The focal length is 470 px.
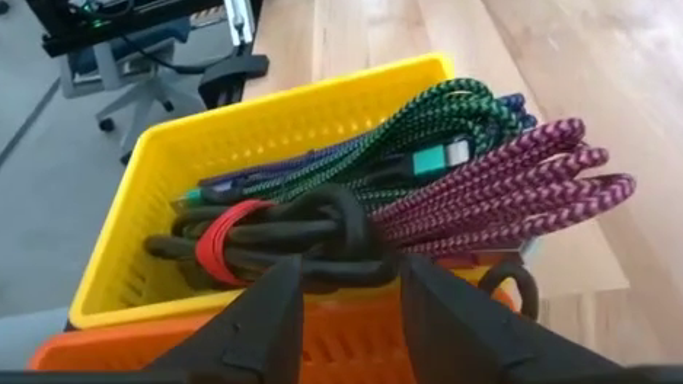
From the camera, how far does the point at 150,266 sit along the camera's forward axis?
7.78 inches

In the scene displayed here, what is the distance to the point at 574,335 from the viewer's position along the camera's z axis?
0.608 feet

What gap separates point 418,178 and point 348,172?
0.026 metres

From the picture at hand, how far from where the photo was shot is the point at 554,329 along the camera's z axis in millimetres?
189

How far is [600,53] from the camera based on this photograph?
0.977 ft

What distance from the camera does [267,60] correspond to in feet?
1.291

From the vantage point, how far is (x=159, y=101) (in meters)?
2.094

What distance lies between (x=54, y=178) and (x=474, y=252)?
2.255 metres

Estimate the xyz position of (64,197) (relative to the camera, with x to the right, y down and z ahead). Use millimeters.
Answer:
(-1136, 21, 1852)

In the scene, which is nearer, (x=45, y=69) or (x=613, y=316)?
(x=613, y=316)

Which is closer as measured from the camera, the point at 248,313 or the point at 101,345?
the point at 248,313

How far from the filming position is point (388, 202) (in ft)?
0.465

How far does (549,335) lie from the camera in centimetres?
7.1

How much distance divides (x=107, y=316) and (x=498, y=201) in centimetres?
12.9

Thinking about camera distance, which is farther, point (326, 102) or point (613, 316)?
point (326, 102)

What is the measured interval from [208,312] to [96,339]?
0.040m

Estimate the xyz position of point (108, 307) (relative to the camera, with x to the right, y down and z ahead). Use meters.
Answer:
(-0.088, 0.043, 0.171)

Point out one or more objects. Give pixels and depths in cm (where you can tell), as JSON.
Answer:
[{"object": "orange bin", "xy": [344, 362], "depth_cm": 14.8}, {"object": "yellow bin", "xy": [284, 146], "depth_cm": 23.0}, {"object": "black cable", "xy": [302, 232]}]
